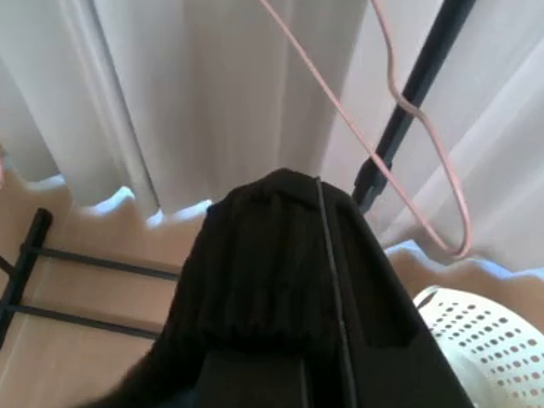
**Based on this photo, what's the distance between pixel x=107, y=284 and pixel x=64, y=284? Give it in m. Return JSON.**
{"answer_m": 0.1}

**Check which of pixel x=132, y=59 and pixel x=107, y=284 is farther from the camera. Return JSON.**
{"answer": "pixel x=107, y=284"}

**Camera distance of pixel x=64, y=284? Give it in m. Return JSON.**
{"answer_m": 1.3}

